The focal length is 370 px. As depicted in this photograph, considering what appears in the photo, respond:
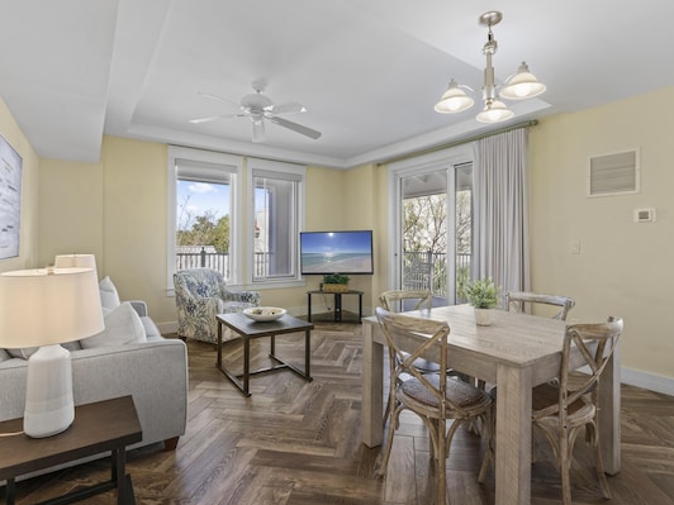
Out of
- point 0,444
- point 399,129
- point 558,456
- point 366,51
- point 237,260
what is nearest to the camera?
point 0,444

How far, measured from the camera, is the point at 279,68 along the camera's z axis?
2985mm

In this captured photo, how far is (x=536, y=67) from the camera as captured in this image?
8.66 ft

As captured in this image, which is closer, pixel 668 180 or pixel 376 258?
pixel 668 180

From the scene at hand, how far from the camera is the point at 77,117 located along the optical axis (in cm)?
281

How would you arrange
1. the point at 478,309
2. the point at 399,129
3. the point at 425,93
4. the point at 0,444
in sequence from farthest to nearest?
the point at 399,129 → the point at 425,93 → the point at 478,309 → the point at 0,444

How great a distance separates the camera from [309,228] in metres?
6.14

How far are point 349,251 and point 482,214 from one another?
217 cm

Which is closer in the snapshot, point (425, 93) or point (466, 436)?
point (466, 436)

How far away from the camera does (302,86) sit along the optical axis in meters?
3.33

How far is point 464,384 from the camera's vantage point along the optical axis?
2002 mm

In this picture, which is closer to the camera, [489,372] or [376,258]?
[489,372]

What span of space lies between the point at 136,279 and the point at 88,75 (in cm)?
311

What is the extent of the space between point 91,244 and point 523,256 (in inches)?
191

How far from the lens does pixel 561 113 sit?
11.5ft

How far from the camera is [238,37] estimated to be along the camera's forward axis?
2536 millimetres

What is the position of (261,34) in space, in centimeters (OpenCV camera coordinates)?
(-51, -147, 250)

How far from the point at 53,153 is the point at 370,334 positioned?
3.92 m

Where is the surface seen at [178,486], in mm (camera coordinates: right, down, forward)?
(-791, 1168, 1858)

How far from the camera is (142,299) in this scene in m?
4.72

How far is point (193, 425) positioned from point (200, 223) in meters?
3.35

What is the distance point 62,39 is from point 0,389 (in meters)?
1.64

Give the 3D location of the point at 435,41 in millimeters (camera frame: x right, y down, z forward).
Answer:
(607, -1305, 2271)
